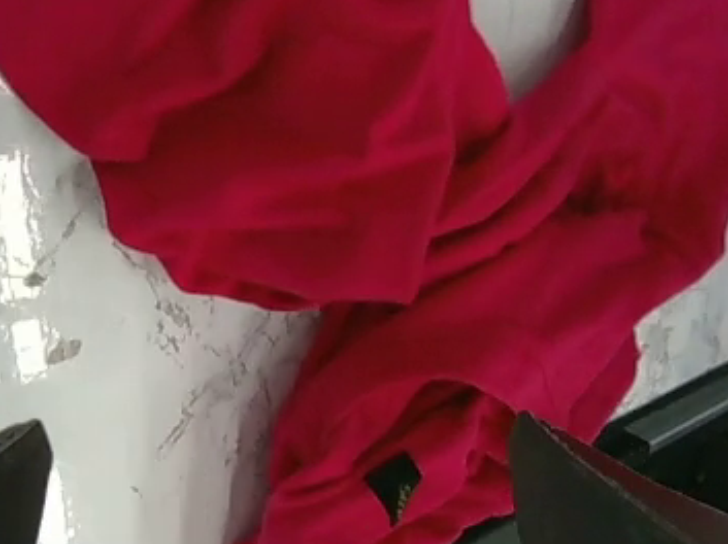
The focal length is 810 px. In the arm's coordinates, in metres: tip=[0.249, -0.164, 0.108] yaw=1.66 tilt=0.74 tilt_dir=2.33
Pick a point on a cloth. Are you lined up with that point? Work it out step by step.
Cloth: pixel (232, 13)
Going straight down, the gripper lands at: (72, 275)
Gap right in the image: about 0.039 m
Gap up in the image: about 0.067 m
Image right, in the arm's axes = (cos(yaw), sin(yaw)) = (cos(1.66), sin(1.66)) = (-0.089, 0.996)
Image up, in the arm's axes = (-sin(yaw), cos(yaw)) = (-0.996, -0.089)
Move = gap right * image right + gap up * image up = 0.039 * (-0.089, 0.996) + 0.067 * (-0.996, -0.089) = (-0.070, 0.033) m
Goal = tip + move = (0.249, -0.164) + (-0.070, 0.033) = (0.179, -0.131) m
Length of the move = sqrt((-0.070)^2 + 0.033^2) = 0.077 m
Lined up (within 0.02 m)? 0.077 >= 0.02, so no
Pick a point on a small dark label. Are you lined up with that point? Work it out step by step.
Small dark label: pixel (396, 477)
Going straight down, the gripper lands at: (72, 275)
Gap right in the image: about 0.076 m
Gap up in the image: about -0.068 m
Image right, in the arm's axes = (cos(yaw), sin(yaw)) = (cos(1.66), sin(1.66)) = (-0.089, 0.996)
Image up, in the arm's axes = (-sin(yaw), cos(yaw)) = (-0.996, -0.089)
Move = gap right * image right + gap up * image up = 0.076 * (-0.089, 0.996) + (-0.068) * (-0.996, -0.089) = (0.061, 0.082) m
Goal = tip + move = (0.249, -0.164) + (0.061, 0.082) = (0.310, -0.082) m
Length of the move = sqrt(0.061^2 + 0.082^2) = 0.102 m
Lined up (within 0.02 m)? 0.102 >= 0.02, so no
